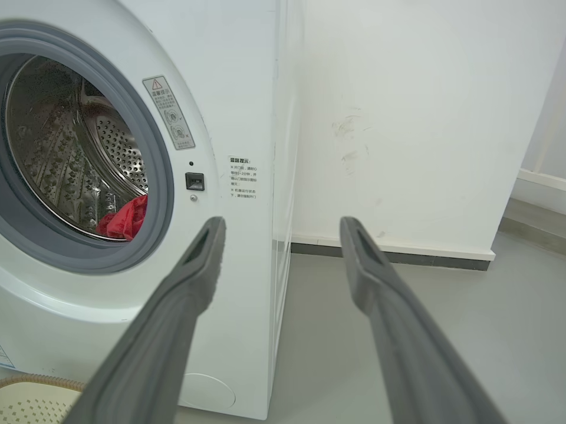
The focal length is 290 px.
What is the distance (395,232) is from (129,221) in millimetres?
821

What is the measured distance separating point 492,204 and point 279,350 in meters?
0.778

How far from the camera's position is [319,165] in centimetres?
93.8

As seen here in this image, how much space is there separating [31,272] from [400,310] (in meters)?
0.599

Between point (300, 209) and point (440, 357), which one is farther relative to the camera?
point (300, 209)

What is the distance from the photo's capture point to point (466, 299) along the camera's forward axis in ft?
2.901

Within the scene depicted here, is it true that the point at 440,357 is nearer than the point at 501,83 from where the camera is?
Yes

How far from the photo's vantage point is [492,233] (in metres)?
0.939

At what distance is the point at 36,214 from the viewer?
485 millimetres

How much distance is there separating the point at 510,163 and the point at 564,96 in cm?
59.9

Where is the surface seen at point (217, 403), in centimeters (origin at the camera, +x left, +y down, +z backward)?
(12.1, 35.4, -52.8)

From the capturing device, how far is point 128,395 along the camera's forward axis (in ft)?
0.178

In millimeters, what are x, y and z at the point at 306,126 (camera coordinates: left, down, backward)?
(-70, -263, -892)

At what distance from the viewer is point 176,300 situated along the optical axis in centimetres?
7.5

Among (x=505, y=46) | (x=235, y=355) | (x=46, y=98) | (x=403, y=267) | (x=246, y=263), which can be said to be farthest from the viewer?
(x=403, y=267)

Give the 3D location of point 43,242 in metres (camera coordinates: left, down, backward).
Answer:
(0.385, 0.050, -0.449)

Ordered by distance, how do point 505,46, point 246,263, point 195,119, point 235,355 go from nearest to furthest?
point 195,119
point 246,263
point 235,355
point 505,46

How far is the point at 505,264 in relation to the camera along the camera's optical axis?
41.30 inches

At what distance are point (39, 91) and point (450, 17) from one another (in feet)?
3.193

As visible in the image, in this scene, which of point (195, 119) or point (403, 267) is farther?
point (403, 267)

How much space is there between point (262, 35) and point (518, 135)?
2.882 ft

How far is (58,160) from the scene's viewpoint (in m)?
0.676

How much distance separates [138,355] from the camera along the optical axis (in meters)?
0.061
